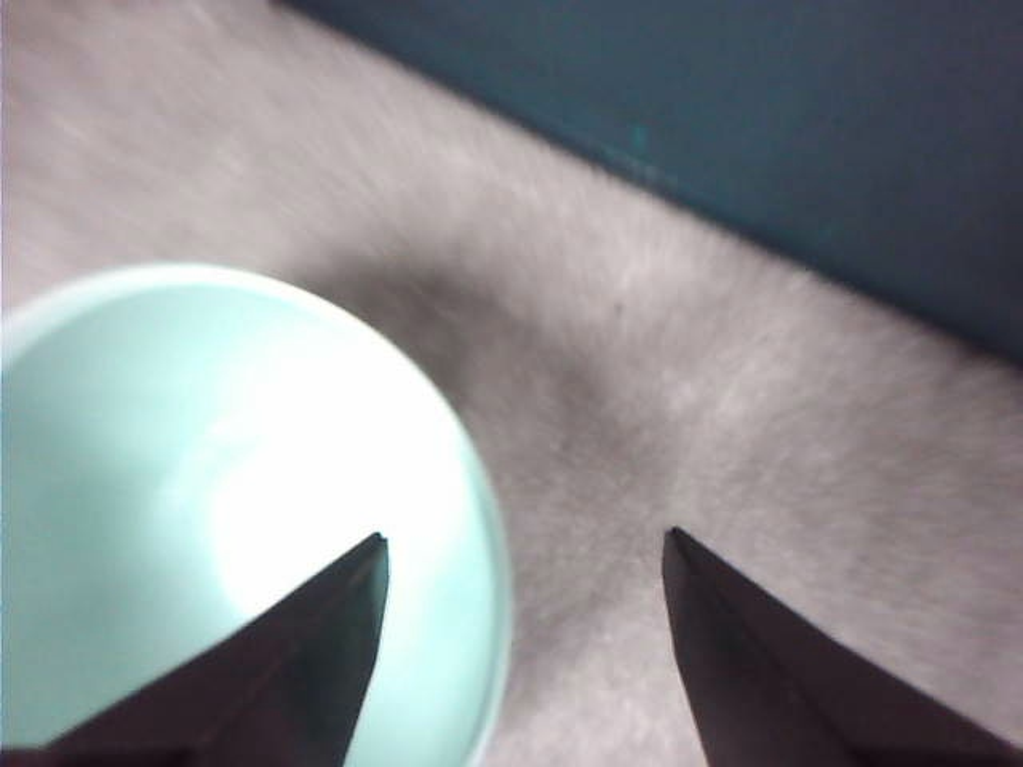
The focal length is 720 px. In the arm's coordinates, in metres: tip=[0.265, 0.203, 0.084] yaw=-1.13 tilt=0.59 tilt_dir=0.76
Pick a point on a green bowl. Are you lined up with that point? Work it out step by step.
Green bowl: at (211, 430)
Going straight down, the gripper lands at: (572, 542)
Offset right in the image ≈ -0.088 m
Offset up in the image ≈ 0.026 m
Image right, in the arm's axes = (cos(yaw), sin(yaw)) = (cos(-1.13), sin(-1.13)) = (0.427, -0.904)
Image up, in the arm's axes = (-sin(yaw), cos(yaw)) = (0.904, 0.427)
Move = offset right * image right + offset up * image up = -0.088 * (0.427, -0.904) + 0.026 * (0.904, 0.427) = (-0.014, 0.091) m
New position = tip + move = (0.265, 0.203) + (-0.014, 0.091) = (0.251, 0.294) m
Distance to move = sqrt((-0.014)^2 + 0.091^2) = 0.092 m
Lined up (within 0.02 m)? 0.092 >= 0.02, so no
